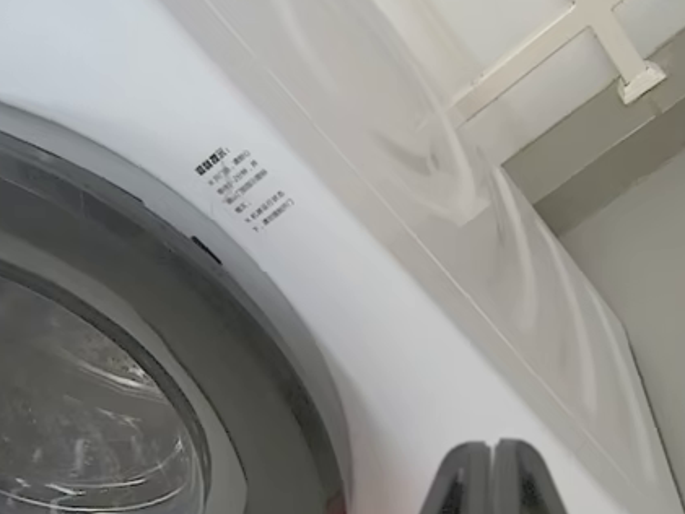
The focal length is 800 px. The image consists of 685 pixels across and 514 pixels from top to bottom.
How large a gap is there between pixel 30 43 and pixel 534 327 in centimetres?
37.4

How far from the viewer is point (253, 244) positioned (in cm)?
46.4

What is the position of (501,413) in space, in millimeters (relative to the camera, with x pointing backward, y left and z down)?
(-491, -99, 98)

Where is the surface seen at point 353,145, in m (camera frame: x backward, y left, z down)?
(-0.522, -0.008, -0.068)

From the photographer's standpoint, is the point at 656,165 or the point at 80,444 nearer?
the point at 80,444

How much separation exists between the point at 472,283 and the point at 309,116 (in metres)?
0.153

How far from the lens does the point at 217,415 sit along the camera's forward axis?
19.46 inches

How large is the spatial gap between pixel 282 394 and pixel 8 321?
0.651 ft

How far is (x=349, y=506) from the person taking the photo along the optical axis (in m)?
0.527

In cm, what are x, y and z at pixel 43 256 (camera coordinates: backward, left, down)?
(-45.2, 15.5, 0.2)

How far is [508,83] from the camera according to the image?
132.3 centimetres

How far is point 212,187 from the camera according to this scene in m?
0.452

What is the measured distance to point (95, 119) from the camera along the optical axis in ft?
1.466

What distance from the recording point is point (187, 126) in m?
0.441

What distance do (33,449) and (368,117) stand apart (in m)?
0.344

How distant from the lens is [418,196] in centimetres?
56.7

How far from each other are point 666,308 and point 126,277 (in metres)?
0.716

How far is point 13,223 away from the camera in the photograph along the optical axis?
17.35 inches

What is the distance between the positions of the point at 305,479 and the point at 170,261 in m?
0.160

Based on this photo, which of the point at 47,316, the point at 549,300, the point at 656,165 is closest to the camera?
the point at 47,316

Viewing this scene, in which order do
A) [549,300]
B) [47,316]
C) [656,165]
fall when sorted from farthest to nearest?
1. [656,165]
2. [549,300]
3. [47,316]
